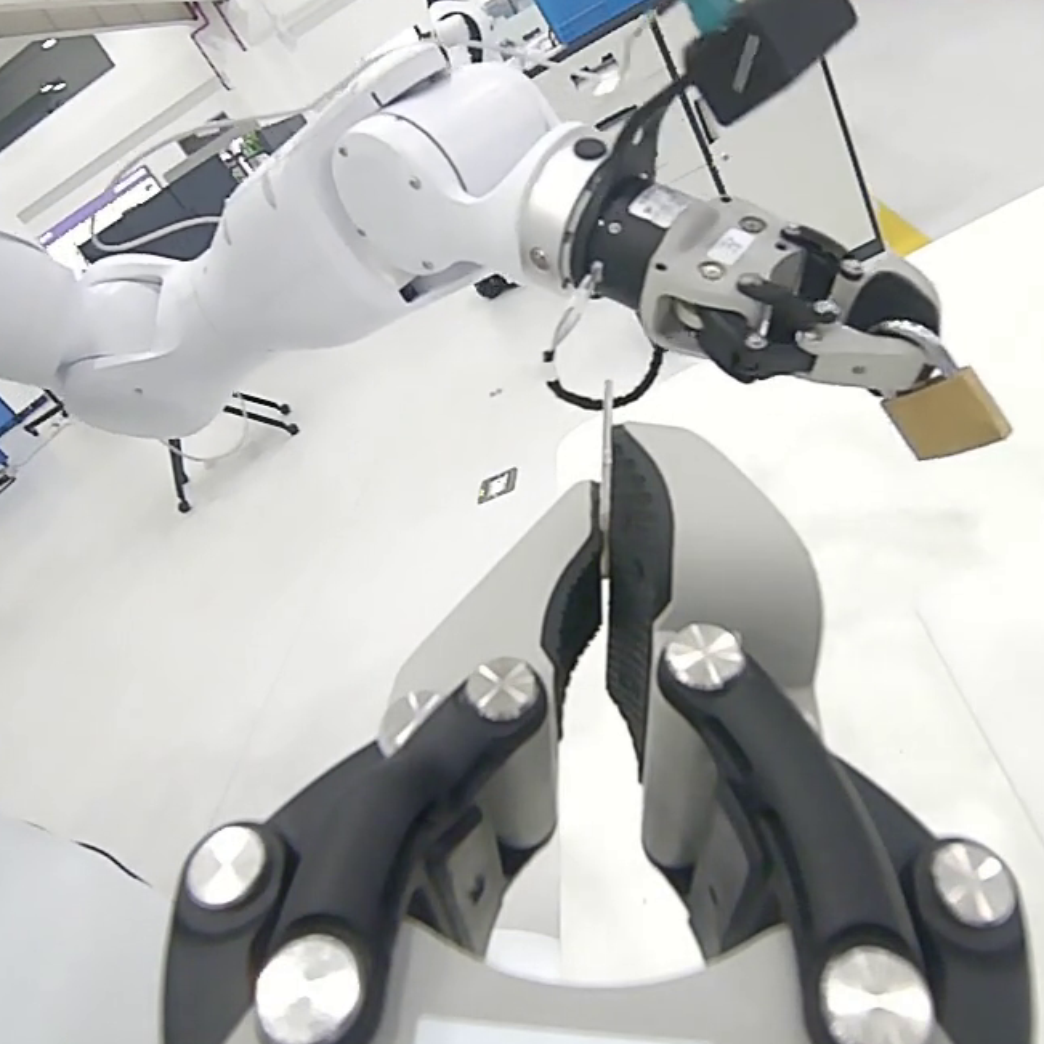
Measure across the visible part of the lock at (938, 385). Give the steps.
Actual size ≈ 3.5 cm
Edges: (891, 417), (965, 367)
Size in pixels = √((965 − 891)² + (417 − 367)²) = 89 px
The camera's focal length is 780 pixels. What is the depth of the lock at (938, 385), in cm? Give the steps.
Depth = focal length × actual size / size in pixels = 780 × 3.5 / 89 = 30.7 cm
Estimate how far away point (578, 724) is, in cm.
43.1
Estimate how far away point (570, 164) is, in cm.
33.9
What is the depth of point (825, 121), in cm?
183.8
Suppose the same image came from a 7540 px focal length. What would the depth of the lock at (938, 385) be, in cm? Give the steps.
Depth = focal length × actual size / size in pixels = 7540 × 3.5 / 89 = 296.5 cm
